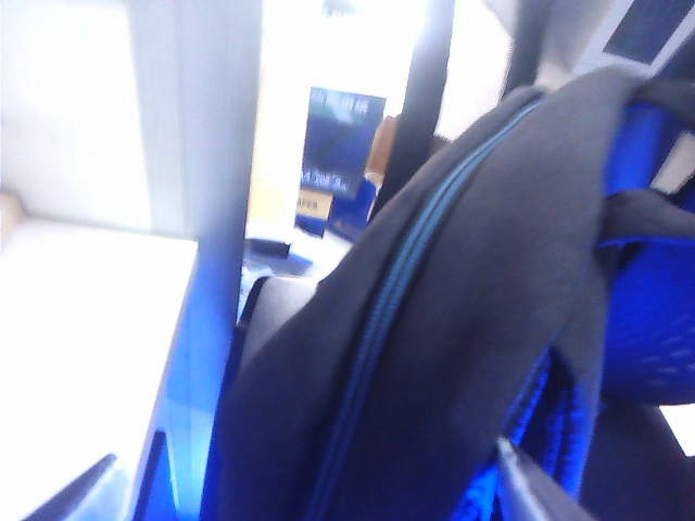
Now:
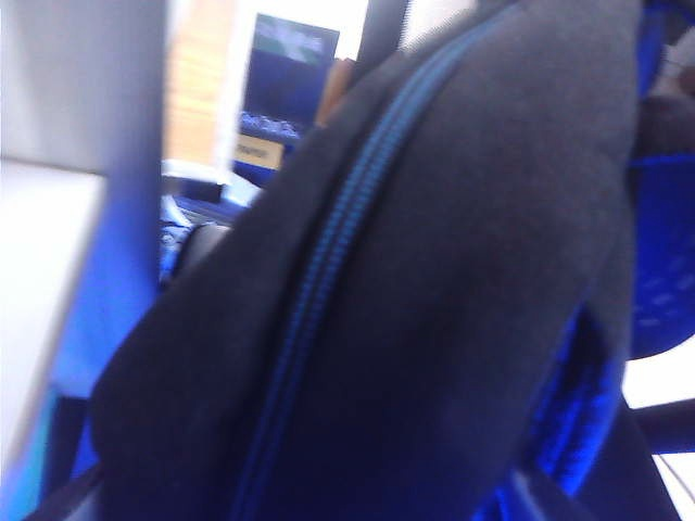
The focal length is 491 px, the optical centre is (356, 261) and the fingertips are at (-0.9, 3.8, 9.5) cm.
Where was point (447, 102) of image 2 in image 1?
[463, 208]
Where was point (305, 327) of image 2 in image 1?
[367, 365]
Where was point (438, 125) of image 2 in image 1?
[455, 226]
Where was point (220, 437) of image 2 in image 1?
[312, 437]
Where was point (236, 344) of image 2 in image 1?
[319, 375]
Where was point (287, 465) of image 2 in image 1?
[357, 458]
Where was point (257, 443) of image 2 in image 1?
[337, 442]
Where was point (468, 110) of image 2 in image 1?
[477, 213]
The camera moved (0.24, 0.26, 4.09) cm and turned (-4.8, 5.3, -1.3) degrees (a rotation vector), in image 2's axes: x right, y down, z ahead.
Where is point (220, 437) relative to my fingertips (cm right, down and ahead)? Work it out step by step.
Match in image 1: (312, 437)
Lens distortion: small
With the camera's turn undone = (312, 437) rotated by (4.8, -5.3, 1.3) degrees = (264, 392)
Disparity in y = 392 − 437 = -45 px
Pixels from centre = 392 − 261 = 131 px
Depth = (focal length × move down − pixels from centre × move ahead) / disparity = (491 × 0.26 − 131 × 4.09) / (-45) = (127.66 − 535.79) / (-45) = -408.13 / (-45) = 9.1 cm
Right of the camera = (x − centre x) × depth / focal length = (220 − 356) × 9.1 / 491 = -2.5 cm
Down from the camera = (y − centre y) × depth / focal length = (437 − 261) × 9.1 / 491 = 3.3 cm
Offset = (right, down, depth) − fingertips = (-2.5, 3.3, 9.1) − (-0.9, 3.8, 9.5) = (-1.6, -0.5, -0.4) cm
Between the fingers? yes
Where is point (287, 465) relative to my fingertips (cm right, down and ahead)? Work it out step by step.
Match in image 1: (357, 458)
Lens distortion: small
With the camera's turn undone = (357, 458) rotated by (4.8, -5.3, 1.3) degrees = (308, 412)
Disparity in y = 412 − 465 = -53 px
Pixels from centre = 412 − 261 = 151 px
Depth = (focal length × move down − pixels from centre × move ahead) / disparity = (491 × 0.26 − 151 × 4.09) / (-53) = (127.66 − 617.59) / (-53) = -489.93 / (-53) = 9.2 cm
Right of the camera = (x − centre x) × depth / focal length = (287 − 356) × 9.2 / 491 = -1.3 cm
Down from the camera = (y − centre y) × depth / focal length = (465 − 261) × 9.2 / 491 = 3.8 cm
Offset = (right, down, depth) − fingertips = (-1.3, 3.8, 9.2) − (-0.9, 3.8, 9.5) = (-0.4, 0.0, -0.3) cm
Between the fingers? yes
